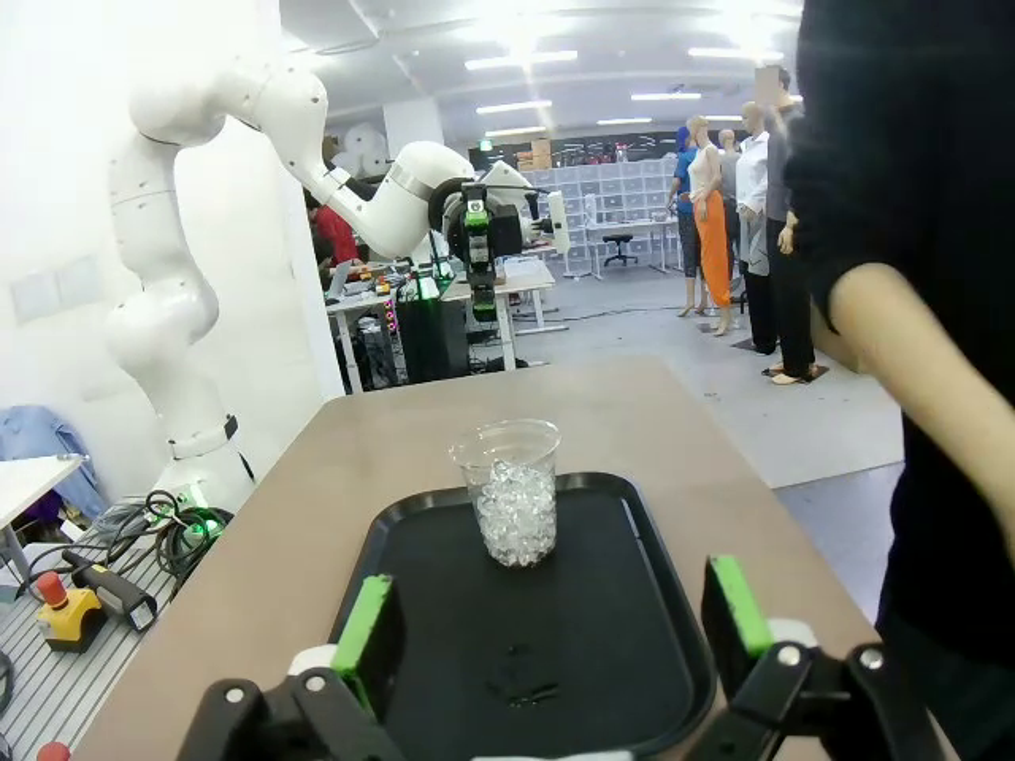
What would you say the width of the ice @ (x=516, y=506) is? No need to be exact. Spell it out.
Six centimetres

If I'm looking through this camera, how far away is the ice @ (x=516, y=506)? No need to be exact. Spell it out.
Forty-three centimetres

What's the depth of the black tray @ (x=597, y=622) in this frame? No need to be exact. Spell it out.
Thirty-seven centimetres

